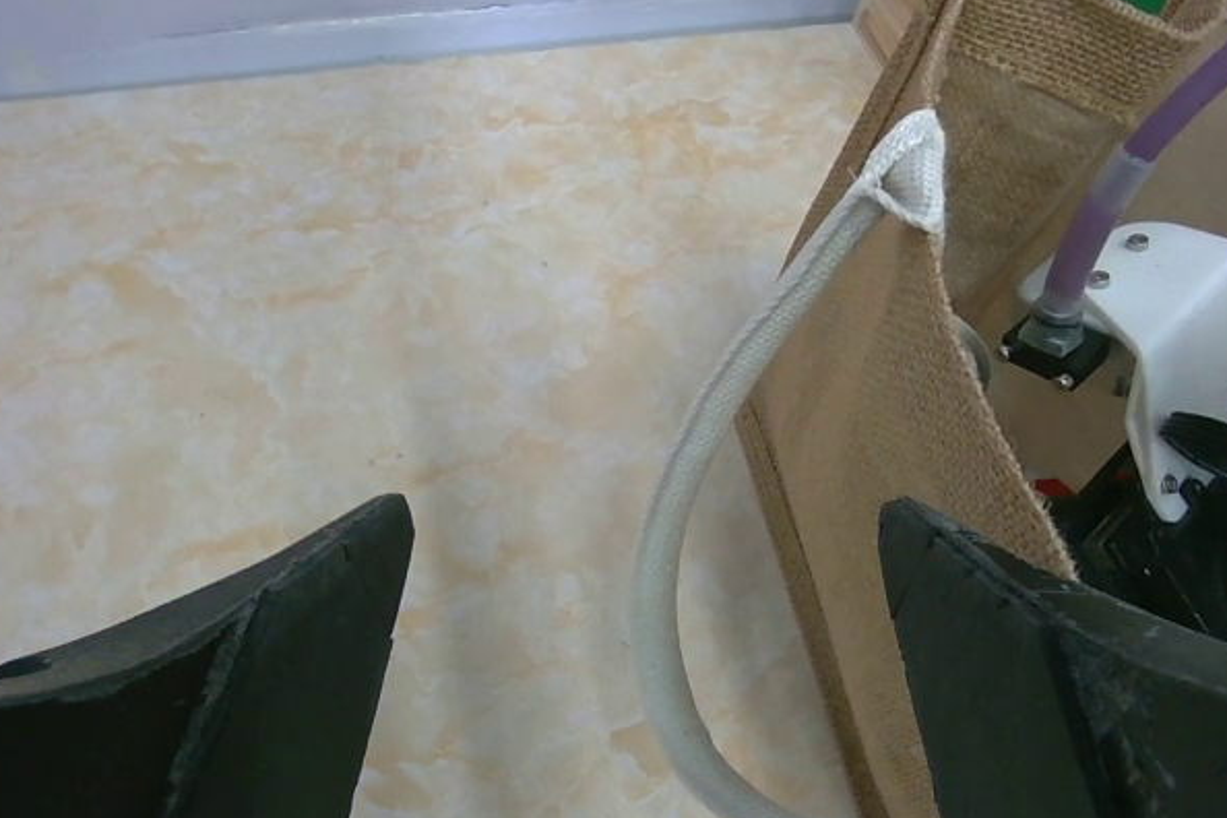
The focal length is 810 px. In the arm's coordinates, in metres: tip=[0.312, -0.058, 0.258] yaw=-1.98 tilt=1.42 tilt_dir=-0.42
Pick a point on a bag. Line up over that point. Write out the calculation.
Bag: pixel (1035, 67)
Where the gripper would land: (613, 745)
Offset right in the picture ≈ 0.114 m
Offset up in the picture ≈ 0.147 m
Picture right, in the arm's axes = (cos(yaw), sin(yaw)) = (cos(-1.98), sin(-1.98)) = (-0.398, -0.917)
Picture up, in the arm's axes = (-sin(yaw), cos(yaw)) = (0.917, -0.398)
Move = offset right × picture right + offset up × picture up = 0.114 × (-0.398, -0.917) + 0.147 × (0.917, -0.398) = (0.089, -0.163) m
Goal = tip + move = (0.312, -0.058) + (0.089, -0.163) = (0.401, -0.221) m
Distance to move = √(0.089² + (-0.163)²) = 0.186 m
Lined up before moving (within 0.02 m)? 0.186 ≥ 0.02, so no
